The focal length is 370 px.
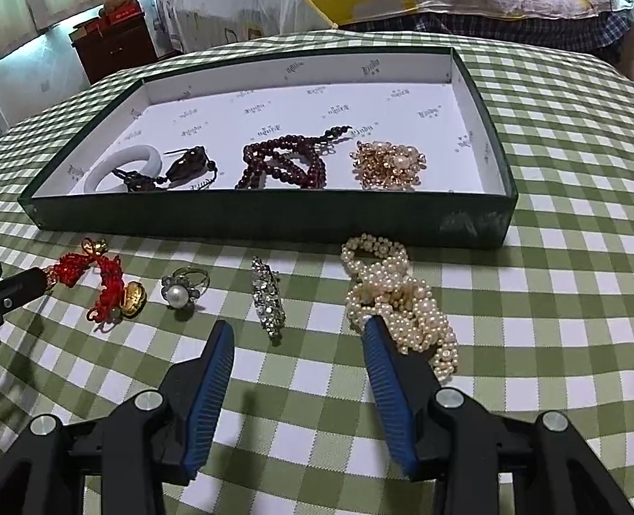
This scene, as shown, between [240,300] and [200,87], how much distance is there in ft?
0.904

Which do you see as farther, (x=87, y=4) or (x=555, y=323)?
(x=87, y=4)

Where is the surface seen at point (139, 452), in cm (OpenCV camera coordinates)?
(-3.5, 4.0, 6.0)

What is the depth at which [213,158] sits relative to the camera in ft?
0.853

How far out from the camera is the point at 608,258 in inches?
6.13

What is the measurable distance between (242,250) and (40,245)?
0.178 m

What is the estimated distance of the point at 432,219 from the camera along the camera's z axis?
0.536ft

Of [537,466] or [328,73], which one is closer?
[537,466]

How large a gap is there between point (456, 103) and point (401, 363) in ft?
0.826

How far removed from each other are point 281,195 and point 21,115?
2786mm

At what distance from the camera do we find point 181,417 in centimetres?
7.5

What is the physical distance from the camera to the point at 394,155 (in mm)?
211

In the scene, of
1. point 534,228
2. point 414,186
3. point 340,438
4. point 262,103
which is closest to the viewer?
point 340,438

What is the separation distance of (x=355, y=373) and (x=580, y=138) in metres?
0.256

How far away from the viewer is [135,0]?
1.584m

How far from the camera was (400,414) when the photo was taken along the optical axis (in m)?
0.080

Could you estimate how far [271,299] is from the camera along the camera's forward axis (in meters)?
0.168

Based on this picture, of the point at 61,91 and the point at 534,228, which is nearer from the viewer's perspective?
the point at 534,228

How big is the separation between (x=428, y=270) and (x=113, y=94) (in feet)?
1.636

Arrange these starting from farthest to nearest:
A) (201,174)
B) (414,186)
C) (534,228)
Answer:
(201,174), (414,186), (534,228)

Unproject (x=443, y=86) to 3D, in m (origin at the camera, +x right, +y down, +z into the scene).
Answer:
(0.115, -0.151, 0.293)

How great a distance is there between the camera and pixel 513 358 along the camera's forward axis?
13.4 centimetres

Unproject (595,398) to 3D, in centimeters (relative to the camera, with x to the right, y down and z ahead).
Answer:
(11.7, 6.0, 11.3)
